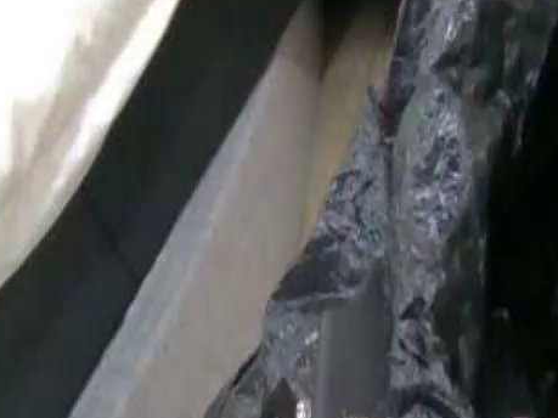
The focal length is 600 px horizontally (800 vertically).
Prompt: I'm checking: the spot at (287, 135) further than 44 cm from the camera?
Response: Yes

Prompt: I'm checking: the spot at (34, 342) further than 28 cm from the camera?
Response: Yes

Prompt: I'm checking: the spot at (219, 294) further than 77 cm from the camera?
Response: No

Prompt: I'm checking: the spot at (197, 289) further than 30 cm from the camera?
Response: Yes

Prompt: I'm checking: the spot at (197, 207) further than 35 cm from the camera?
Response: Yes

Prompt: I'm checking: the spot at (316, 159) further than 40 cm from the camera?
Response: Yes

